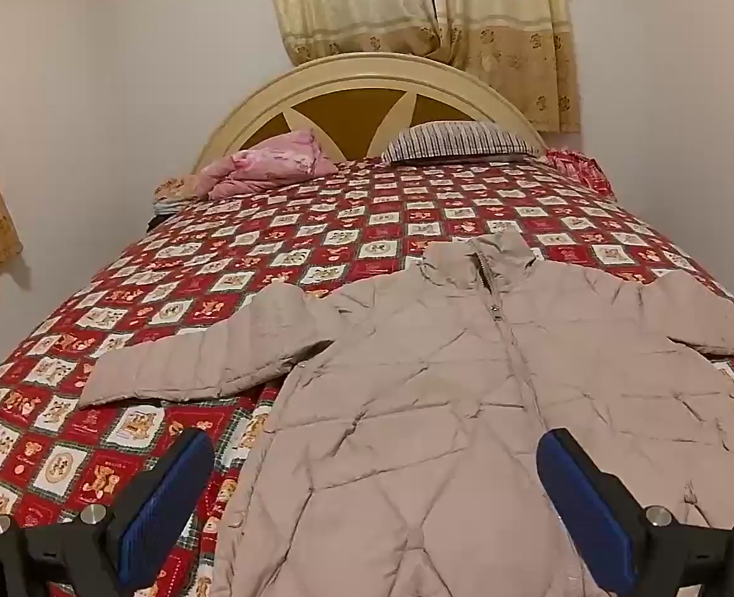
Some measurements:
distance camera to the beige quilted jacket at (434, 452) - 29.3 cm
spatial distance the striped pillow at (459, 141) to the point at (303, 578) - 149.2 cm
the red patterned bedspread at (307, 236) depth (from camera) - 90.6 cm
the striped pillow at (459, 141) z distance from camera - 140.1 cm
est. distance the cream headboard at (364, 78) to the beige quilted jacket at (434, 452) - 172.7 cm
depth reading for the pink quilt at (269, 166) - 141.9 cm
